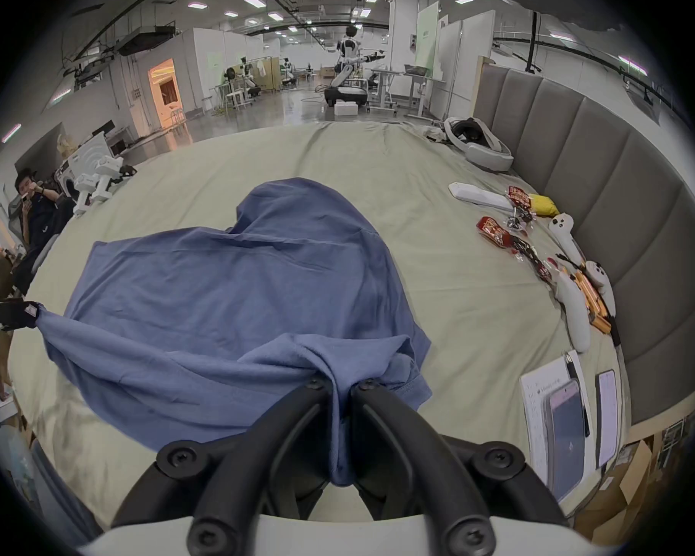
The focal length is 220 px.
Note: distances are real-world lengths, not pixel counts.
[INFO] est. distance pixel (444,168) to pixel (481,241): 9.9 inches
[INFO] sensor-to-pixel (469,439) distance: 5.9 inches
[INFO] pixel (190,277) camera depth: 9.6 inches
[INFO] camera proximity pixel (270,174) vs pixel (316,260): pixel (316,260)
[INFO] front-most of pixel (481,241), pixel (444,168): pixel (481,241)
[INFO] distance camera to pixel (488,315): 9.0 inches
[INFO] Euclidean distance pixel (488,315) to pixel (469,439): 5.7 inches
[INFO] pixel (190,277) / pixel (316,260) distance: 7.0 inches
